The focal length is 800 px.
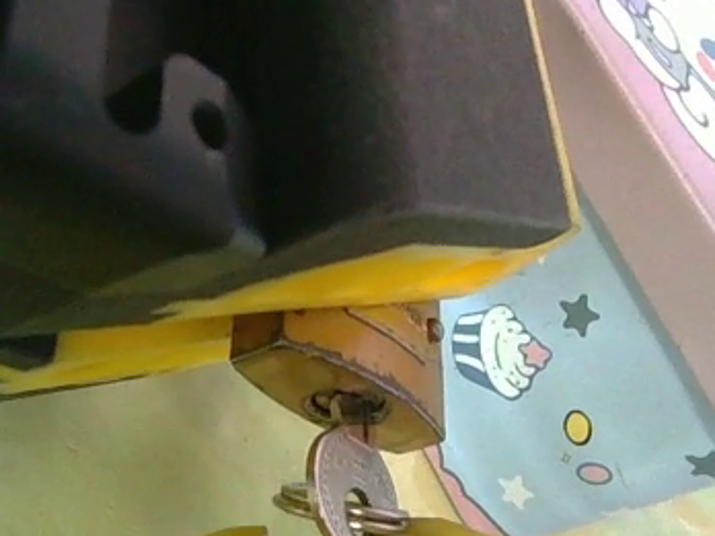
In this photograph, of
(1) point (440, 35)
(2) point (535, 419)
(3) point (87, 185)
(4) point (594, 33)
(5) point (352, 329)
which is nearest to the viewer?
(3) point (87, 185)

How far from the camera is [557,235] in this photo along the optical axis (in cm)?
7.4

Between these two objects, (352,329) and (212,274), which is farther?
(352,329)

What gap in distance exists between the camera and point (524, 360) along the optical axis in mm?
149

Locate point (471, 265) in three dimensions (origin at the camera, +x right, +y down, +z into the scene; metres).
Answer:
(0.010, 0.000, 0.072)

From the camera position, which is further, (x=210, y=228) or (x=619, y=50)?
(x=619, y=50)

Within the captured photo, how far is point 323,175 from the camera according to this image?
48 mm

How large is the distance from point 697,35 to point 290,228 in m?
0.132

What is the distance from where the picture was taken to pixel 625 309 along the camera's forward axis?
13.3 cm

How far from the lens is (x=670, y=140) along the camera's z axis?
121mm

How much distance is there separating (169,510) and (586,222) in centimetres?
8.1

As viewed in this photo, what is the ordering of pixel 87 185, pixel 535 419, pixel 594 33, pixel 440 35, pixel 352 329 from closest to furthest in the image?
pixel 87 185 → pixel 440 35 → pixel 352 329 → pixel 594 33 → pixel 535 419

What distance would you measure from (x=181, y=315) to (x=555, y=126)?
4.4 centimetres

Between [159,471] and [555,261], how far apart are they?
0.074 meters

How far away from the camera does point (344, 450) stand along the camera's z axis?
0.293 feet

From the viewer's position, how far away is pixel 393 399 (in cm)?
9.1

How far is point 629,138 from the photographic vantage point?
121 millimetres

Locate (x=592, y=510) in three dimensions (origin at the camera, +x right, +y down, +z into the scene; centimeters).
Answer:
(4.4, 4.6, 15.3)

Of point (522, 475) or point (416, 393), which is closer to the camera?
point (416, 393)

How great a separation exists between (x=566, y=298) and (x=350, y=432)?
0.062 meters

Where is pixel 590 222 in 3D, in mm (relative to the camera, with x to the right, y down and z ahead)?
(38, -7, 131)

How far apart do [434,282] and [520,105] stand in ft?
0.060

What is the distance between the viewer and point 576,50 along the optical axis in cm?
12.2
